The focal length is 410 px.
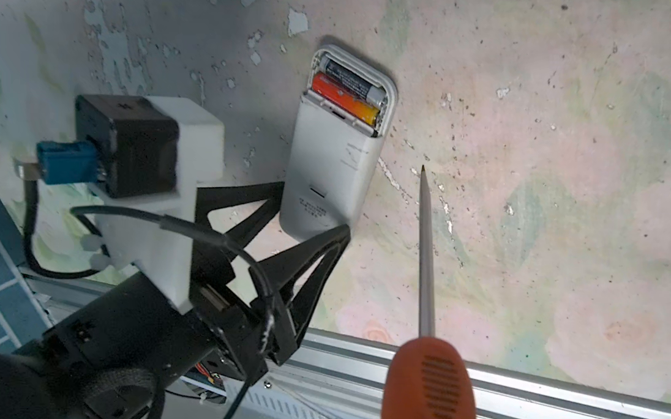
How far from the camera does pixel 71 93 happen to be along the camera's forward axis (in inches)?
16.84

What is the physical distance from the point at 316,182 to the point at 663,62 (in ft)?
0.664

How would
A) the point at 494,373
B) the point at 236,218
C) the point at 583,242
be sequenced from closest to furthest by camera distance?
the point at 583,242, the point at 494,373, the point at 236,218

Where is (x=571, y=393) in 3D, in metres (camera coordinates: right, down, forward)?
(0.163, 0.119, 0.252)

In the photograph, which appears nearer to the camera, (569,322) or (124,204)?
(124,204)

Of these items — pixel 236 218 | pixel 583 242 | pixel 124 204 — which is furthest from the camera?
pixel 236 218

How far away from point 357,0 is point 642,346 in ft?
0.820

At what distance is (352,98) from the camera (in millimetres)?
250

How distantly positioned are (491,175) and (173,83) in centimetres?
24.7

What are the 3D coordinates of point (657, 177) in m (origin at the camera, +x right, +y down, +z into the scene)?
(0.159, -0.016, 0.178)

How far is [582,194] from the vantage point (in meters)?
0.202

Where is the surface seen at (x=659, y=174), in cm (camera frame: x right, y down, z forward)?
(15.9, -1.7, 17.7)

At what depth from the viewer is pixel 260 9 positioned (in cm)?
27.6

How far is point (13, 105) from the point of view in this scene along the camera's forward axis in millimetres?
491

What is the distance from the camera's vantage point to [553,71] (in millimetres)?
190

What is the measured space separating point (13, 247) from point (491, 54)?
0.711 m

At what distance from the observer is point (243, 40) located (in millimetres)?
294

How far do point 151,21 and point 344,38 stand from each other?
0.514 ft

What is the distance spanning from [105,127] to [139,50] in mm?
201

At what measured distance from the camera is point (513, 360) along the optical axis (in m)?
0.270

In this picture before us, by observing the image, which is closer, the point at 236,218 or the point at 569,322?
the point at 569,322

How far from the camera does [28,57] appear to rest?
43.9 cm

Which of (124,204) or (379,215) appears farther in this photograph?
(379,215)
